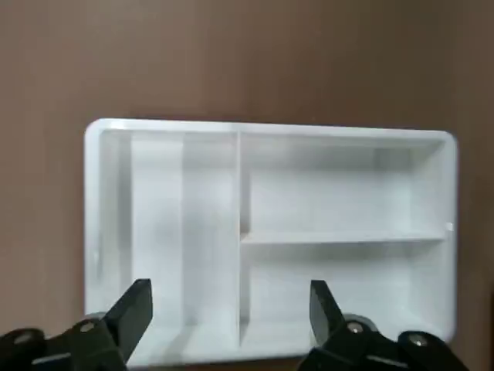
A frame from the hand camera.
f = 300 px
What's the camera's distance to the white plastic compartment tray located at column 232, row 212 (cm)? 21.4
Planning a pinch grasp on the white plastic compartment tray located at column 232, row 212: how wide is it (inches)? 5.8
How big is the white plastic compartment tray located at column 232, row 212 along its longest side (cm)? 23.7
